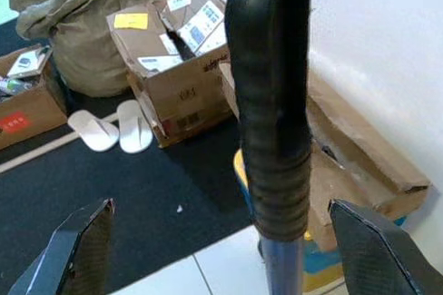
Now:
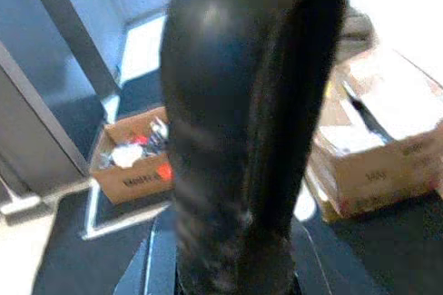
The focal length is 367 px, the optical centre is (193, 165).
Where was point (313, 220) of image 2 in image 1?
[151, 146]
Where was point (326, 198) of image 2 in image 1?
[154, 123]
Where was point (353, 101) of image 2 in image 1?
[169, 32]
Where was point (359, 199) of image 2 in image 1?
[178, 118]
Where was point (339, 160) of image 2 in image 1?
[149, 80]
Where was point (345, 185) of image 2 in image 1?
[162, 105]
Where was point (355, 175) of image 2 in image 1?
[168, 95]
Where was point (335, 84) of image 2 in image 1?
[152, 17]
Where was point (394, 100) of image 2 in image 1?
[199, 26]
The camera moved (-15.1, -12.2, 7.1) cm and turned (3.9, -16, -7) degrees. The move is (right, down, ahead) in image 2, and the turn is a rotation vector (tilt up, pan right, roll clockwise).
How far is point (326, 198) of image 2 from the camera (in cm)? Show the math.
In image 1: (154, 123)
Lens distortion: small
With the camera's turn undone = (154, 123) rotated by (-3.9, 16, 7) degrees = (261, 150)
Disparity in x = 261 - 326 = -65 px
Pixels from centre = 261 - 193 = 68 px
Depth = (focal length * move right - pixels from centre * move ahead) / disparity = (367 * (-15.1) - 68 * 7.1) / (-65) = (-5541.7 - 482.8) / (-65) = -6024.5 / (-65) = 92.7 cm
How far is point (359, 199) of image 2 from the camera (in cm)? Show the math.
In image 1: (178, 118)
Lens distortion: small
With the camera's turn undone = (178, 118) rotated by (-3.9, 16, 7) degrees = (286, 147)
Disparity in x = 286 - 359 = -73 px
Pixels from centre = 286 - 193 = 93 px
Depth = (focal length * move right - pixels from centre * move ahead) / disparity = (367 * (-15.1) - 93 * 7.1) / (-73) = (-5541.7 - 660.3) / (-73) = -6202 / (-73) = 85.0 cm
